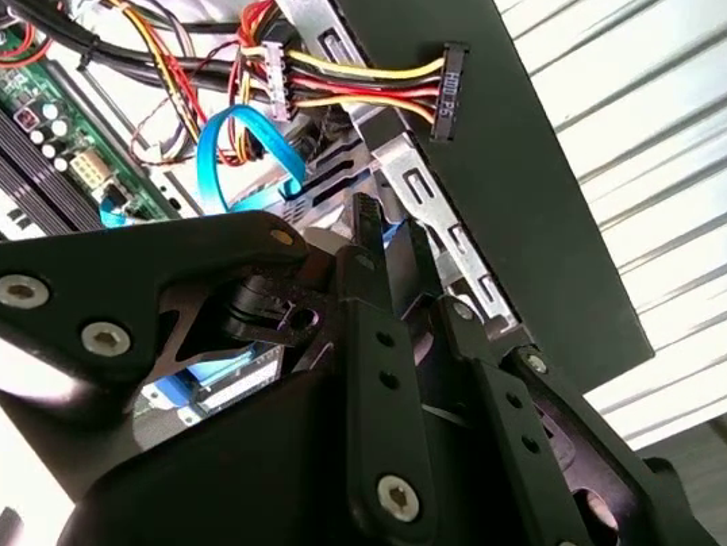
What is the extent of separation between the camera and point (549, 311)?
0.18 metres

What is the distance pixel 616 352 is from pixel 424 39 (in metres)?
0.13

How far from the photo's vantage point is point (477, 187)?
0.535 feet

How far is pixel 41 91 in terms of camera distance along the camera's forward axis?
0.29 m

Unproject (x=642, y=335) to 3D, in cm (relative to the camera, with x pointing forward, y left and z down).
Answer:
(19.1, -9.9, 2.2)

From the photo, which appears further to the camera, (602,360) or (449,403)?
(602,360)

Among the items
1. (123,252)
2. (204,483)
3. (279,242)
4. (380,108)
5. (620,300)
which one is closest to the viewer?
(204,483)

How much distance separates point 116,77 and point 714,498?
156.5 cm

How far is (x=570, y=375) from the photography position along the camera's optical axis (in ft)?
0.65

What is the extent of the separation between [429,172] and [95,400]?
0.398 ft

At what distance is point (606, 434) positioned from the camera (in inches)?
4.33

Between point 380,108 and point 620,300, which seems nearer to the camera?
point 380,108

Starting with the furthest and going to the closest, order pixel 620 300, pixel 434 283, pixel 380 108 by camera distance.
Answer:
pixel 620 300, pixel 380 108, pixel 434 283

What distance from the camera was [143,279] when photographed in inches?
3.23

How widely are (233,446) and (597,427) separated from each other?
0.253 feet

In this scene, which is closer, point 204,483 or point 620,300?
point 204,483

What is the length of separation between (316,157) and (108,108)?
0.435 ft

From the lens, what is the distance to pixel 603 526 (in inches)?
3.99

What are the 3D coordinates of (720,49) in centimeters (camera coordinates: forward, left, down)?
(31.6, -20.9, -13.1)

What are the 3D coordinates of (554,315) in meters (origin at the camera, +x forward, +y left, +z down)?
(0.186, -0.066, 0.015)

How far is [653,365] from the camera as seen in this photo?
0.42 metres

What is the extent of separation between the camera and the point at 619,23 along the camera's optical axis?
12.08 inches

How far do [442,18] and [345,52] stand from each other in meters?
0.03
